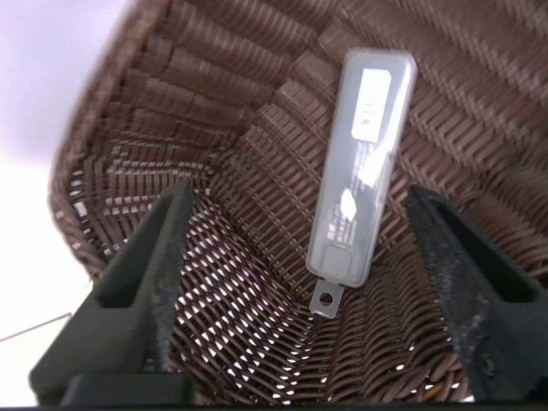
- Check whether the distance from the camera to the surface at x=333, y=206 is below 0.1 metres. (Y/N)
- N
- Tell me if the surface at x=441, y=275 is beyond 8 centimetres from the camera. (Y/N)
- Y
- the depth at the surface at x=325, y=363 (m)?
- 0.193 metres from the camera.
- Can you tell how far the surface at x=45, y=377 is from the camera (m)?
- It's about 0.070 metres away.
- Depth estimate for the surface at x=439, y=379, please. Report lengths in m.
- It's 0.129 metres away.
